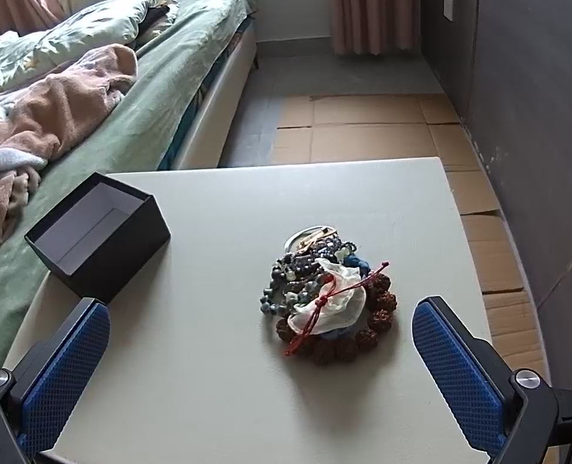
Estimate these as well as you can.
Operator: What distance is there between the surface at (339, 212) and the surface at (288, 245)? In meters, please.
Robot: approx. 0.064 m
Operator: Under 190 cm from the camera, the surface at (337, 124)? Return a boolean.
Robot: true
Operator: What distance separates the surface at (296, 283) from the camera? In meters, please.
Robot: approx. 0.295 m
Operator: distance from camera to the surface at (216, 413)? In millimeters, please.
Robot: approx. 245 mm
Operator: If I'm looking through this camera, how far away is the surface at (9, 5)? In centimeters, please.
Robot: approx. 133.1 cm
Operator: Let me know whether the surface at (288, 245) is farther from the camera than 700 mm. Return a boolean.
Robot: false
